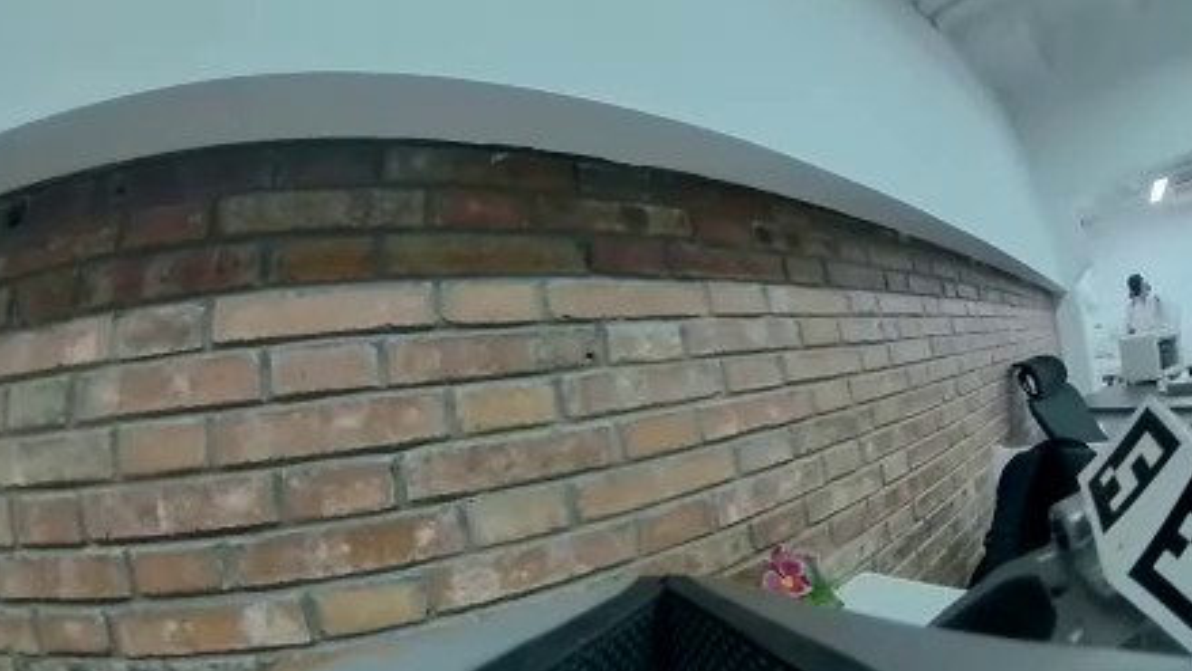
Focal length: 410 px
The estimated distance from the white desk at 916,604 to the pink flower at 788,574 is 26.8 cm.
